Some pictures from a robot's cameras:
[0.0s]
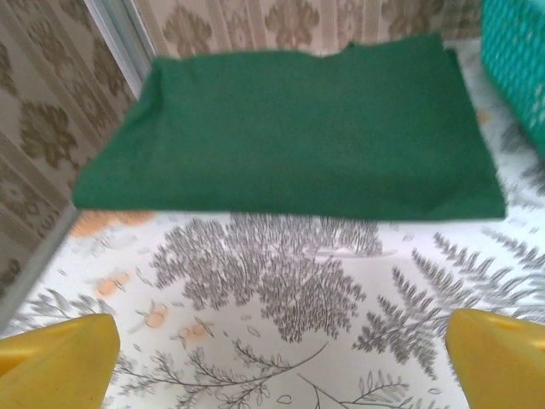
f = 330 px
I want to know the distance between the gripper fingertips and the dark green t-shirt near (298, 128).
0.203 m.

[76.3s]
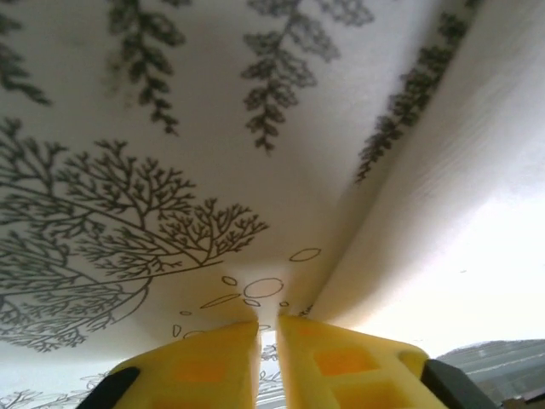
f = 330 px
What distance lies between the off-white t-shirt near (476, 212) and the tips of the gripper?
0.058 m.

